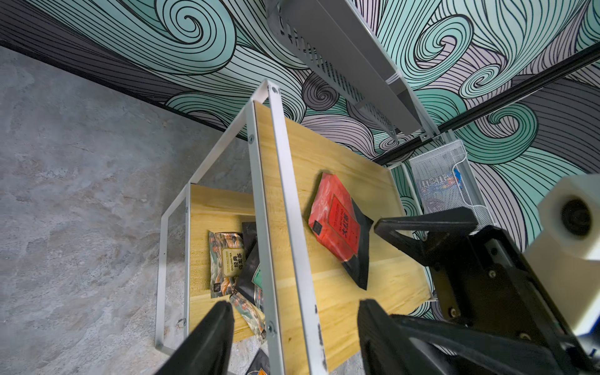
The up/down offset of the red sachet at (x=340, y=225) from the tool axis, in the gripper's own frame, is 2.9 centimeters down.
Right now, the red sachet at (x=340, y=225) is 11.3 centimeters from the gripper tips.
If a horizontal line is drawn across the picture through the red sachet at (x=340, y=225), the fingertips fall below it.
